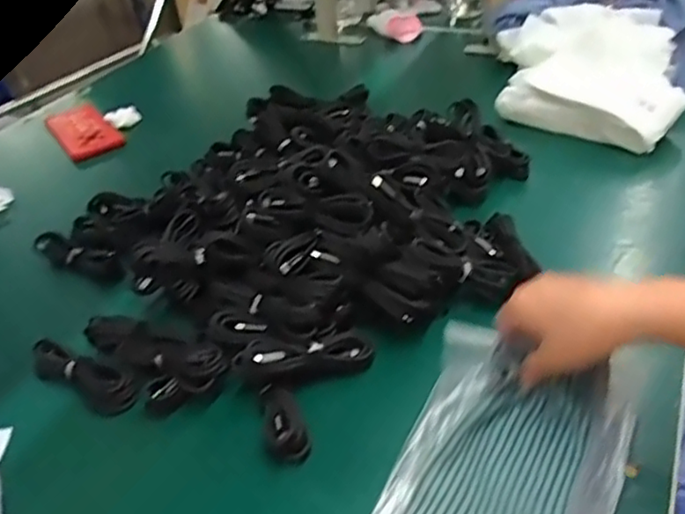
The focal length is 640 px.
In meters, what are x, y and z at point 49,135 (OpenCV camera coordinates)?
(-0.448, -0.186, 0.982)

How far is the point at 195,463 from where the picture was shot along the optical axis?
0.520 meters

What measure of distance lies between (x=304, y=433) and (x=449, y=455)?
0.357 ft

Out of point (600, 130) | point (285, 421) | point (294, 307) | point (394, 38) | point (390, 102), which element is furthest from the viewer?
point (390, 102)

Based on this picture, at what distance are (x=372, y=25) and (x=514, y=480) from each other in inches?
38.28

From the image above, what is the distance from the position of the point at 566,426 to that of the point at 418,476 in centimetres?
11.1

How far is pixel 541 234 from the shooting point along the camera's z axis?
87.0 centimetres

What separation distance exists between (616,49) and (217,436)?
0.670 meters

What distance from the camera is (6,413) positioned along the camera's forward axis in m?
0.541

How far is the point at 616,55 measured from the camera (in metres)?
0.804

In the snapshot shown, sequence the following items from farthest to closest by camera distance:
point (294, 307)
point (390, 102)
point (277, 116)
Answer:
point (390, 102) > point (277, 116) > point (294, 307)

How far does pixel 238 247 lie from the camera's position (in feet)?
1.966

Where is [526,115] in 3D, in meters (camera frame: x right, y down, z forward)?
(0.243, -0.187, 0.850)

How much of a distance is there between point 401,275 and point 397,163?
17.1 centimetres

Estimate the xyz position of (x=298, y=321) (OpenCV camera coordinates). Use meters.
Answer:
(-0.037, 0.054, 0.540)

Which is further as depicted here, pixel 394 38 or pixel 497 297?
pixel 394 38

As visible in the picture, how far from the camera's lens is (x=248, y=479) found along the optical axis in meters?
0.517

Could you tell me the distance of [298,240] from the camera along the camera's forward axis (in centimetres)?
59.7

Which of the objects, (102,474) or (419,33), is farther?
(419,33)

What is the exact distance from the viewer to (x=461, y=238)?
62.6cm

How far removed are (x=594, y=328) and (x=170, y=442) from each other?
340 millimetres

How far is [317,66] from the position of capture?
1.347 m

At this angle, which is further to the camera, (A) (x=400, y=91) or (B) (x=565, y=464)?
(A) (x=400, y=91)
